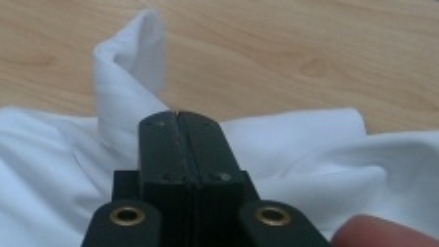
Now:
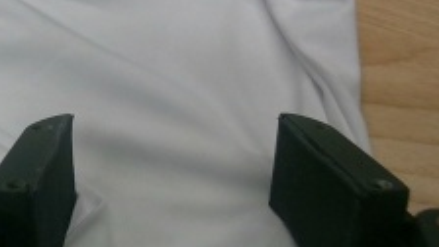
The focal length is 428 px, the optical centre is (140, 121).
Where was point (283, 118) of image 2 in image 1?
on the gripper
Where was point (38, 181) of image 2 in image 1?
on the gripper
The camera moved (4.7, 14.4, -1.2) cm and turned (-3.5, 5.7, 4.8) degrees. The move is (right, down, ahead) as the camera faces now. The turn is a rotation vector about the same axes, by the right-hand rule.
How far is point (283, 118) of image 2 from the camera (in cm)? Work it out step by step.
Same point in image 1: it moves with the camera, so can't triangulate
Estimated depth ≈ 9.0 cm
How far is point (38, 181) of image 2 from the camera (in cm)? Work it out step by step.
Same point in image 1: it moves with the camera, so can't triangulate
Estimated depth ≈ 6.7 cm
